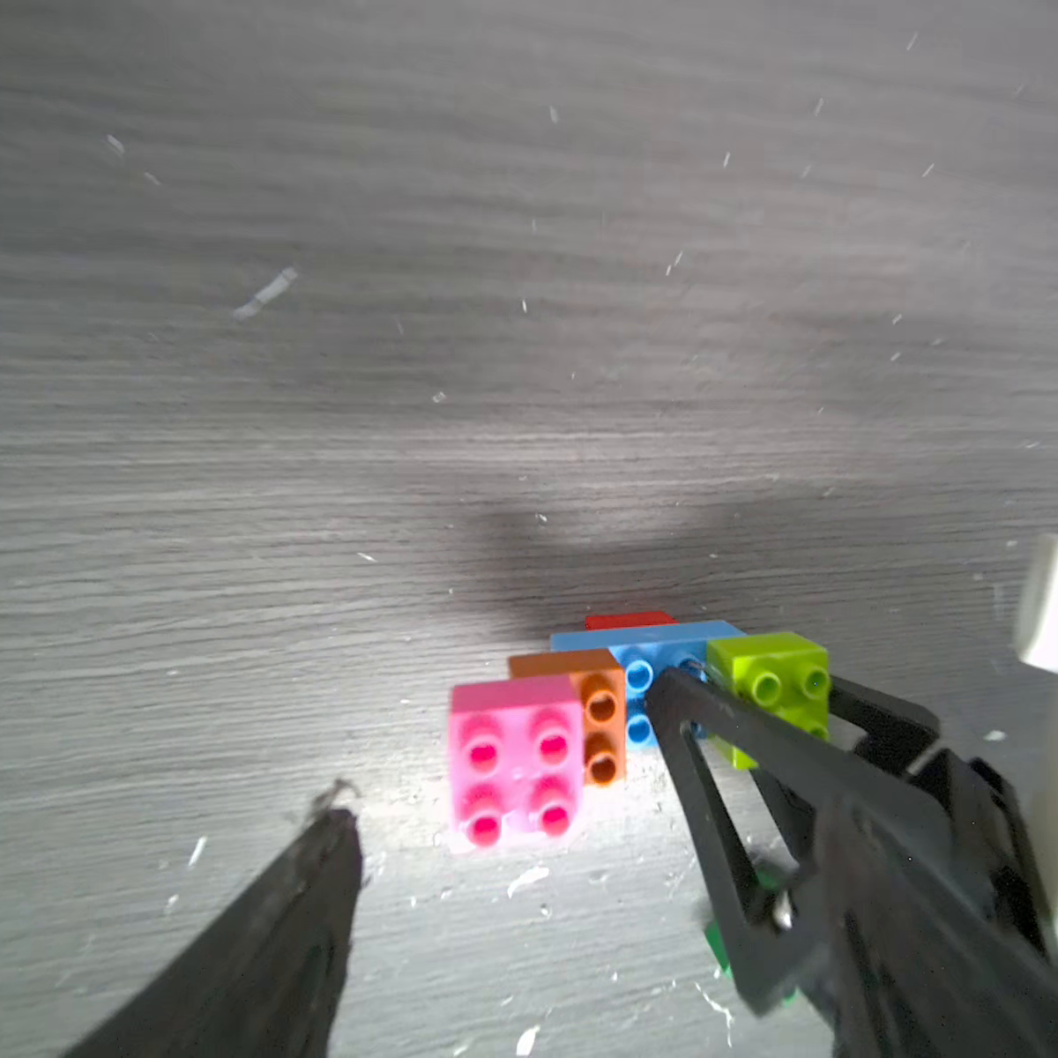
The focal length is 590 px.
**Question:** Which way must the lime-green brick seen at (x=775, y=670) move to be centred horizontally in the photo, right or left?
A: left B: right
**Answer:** A

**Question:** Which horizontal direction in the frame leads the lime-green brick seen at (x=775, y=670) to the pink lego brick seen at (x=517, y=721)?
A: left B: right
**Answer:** A

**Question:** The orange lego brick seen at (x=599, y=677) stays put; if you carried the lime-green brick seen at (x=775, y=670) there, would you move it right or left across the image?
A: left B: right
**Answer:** A

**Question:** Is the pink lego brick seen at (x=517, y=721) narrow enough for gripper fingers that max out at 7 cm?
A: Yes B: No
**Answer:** A

